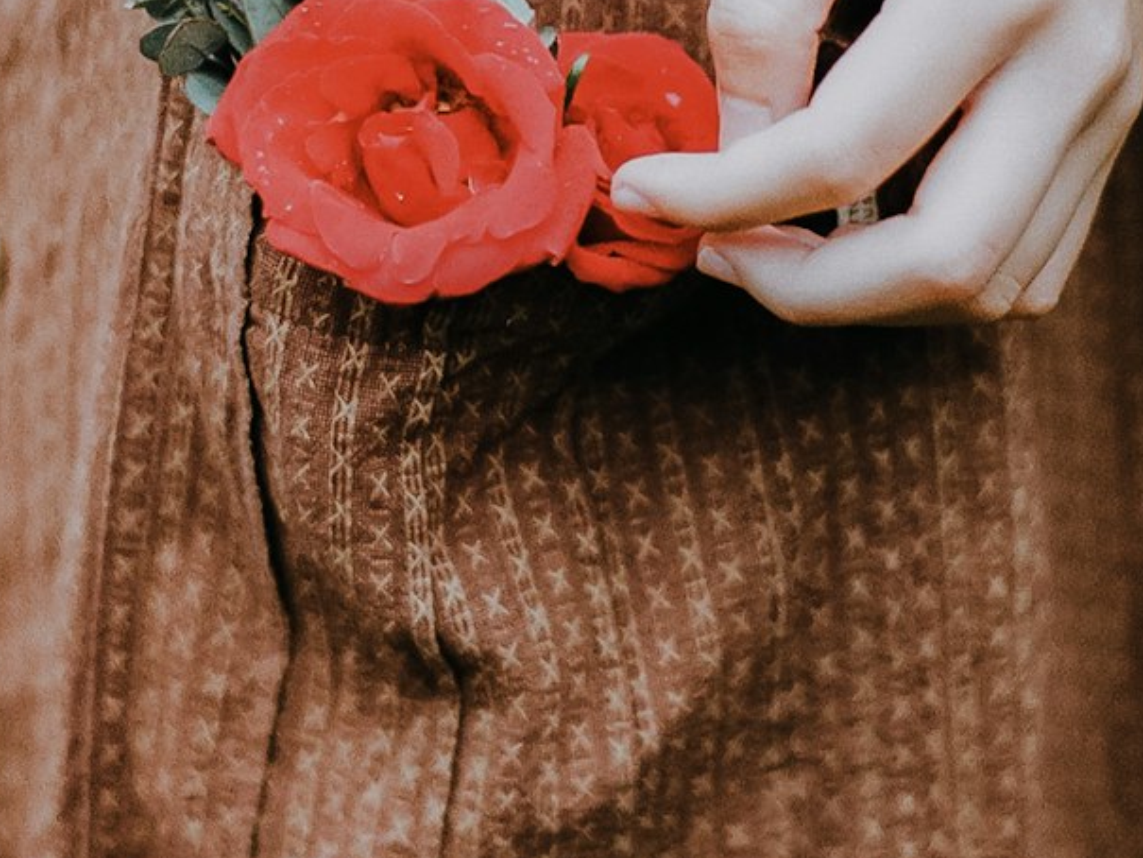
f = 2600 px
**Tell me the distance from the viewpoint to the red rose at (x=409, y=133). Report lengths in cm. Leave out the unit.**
48.0

